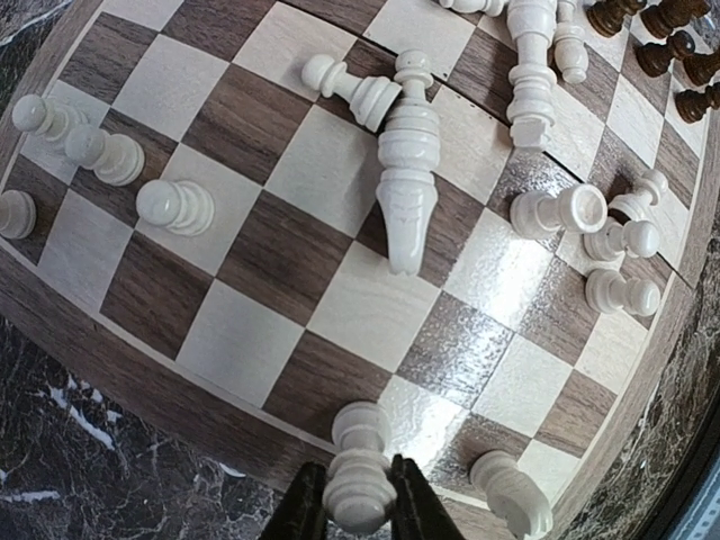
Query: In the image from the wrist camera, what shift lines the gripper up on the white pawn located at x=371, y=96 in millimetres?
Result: right 3 and up 91
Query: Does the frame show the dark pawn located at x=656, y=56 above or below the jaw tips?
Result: above
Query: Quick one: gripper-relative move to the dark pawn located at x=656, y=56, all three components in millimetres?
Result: right 127, up 126 and forward 75
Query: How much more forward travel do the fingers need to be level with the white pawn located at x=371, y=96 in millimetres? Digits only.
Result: 44
